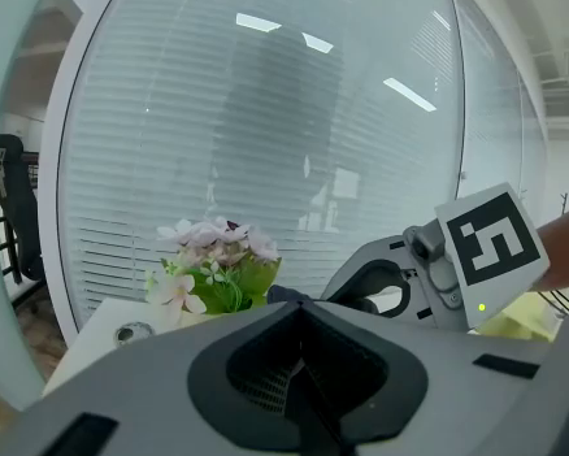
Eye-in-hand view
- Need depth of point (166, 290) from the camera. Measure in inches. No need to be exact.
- The depth is 8 inches.
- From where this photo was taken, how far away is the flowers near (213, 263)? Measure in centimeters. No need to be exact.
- It's 24 centimeters away.
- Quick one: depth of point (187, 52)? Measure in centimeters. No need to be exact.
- It's 26 centimeters away.
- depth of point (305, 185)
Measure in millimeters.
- Looks like 389 millimeters.
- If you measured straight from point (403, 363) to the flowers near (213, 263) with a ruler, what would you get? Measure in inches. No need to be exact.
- approx 9 inches
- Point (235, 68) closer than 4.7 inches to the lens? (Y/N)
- N
